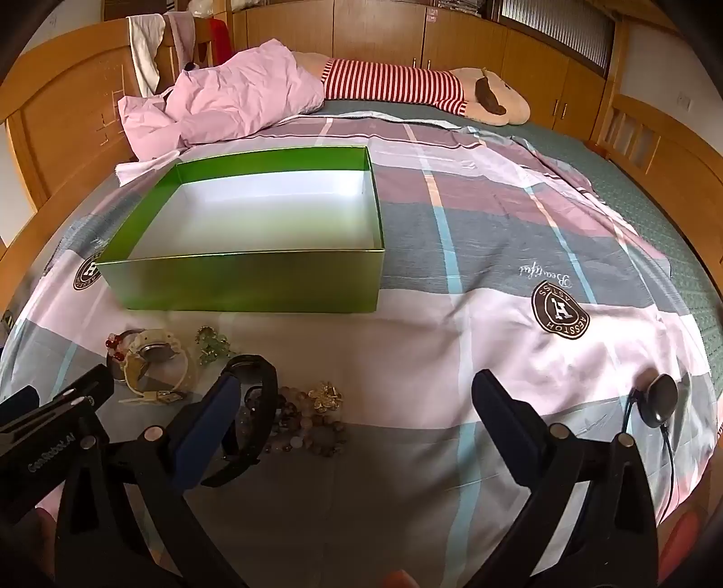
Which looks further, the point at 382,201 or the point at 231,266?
the point at 382,201

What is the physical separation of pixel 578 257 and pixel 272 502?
459 mm

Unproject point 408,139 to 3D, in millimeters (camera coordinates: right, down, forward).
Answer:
(116, -348, 546)

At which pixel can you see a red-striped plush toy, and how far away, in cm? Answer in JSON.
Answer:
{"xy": [398, 84], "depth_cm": 77.6}

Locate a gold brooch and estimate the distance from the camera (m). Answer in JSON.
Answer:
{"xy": [323, 398], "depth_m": 0.184}

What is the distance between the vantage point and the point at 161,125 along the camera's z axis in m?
0.429

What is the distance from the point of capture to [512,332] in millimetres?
231

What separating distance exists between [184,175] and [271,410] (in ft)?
1.125

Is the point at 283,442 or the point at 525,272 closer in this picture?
the point at 283,442

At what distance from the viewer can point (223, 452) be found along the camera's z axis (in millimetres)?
156

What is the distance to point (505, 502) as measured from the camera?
13.7 centimetres

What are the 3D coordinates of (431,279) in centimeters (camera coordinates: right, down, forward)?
(7.5, -1.6, 27.2)

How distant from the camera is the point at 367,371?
0.209m

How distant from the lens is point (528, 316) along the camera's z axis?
0.802 feet

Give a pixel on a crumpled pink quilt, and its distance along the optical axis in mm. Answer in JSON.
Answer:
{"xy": [226, 100], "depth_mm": 485}

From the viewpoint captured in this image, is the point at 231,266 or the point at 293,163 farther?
the point at 293,163

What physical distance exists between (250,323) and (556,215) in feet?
1.596

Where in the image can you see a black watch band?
(258, 407)

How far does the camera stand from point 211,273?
0.645 feet

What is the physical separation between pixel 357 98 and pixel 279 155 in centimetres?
73.3

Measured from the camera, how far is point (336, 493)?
0.490ft
